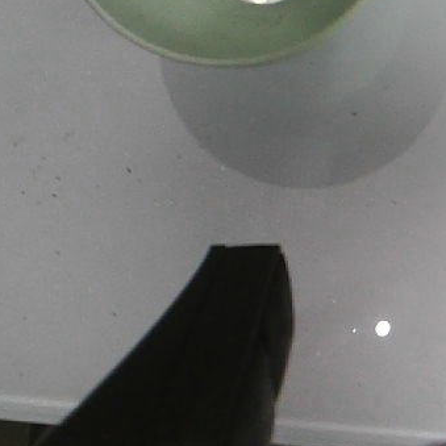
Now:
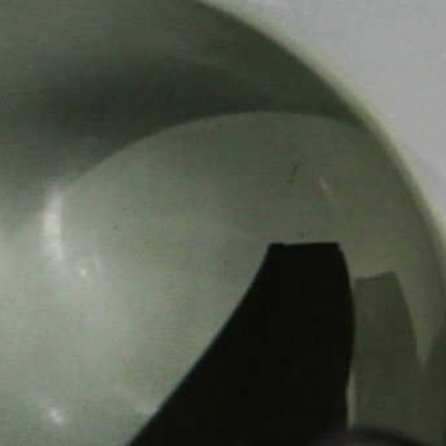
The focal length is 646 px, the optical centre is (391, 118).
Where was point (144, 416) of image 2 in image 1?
[224, 34]
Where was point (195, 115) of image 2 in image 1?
out of view
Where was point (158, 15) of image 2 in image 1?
out of view
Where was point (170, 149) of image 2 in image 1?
out of view
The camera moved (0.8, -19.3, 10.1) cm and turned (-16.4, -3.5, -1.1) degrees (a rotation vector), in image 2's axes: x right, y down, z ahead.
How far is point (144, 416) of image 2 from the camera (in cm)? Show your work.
Same point in image 1: (224, 34)
Lens distortion: small
Without the rotation = (224, 34) rotated by (16.4, 3.5, 1.1) degrees = (257, -167)
Parallax in y = -167 - 416 = -583 px
Pixels from centre = -167 - 118 = -285 px
Depth = (focal length · move down - pixels from centre · move ahead) / parallax = (646 · (-19.3) - (-285) · 10.1) / (-583) = (-12467.8 - (-2878.5)) / (-583) = -9589.3 / (-583) = 16.4 cm
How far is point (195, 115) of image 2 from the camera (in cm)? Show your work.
Same point in image 1: out of view, so can't triangulate
Depth by eye ≈ 16.1 cm
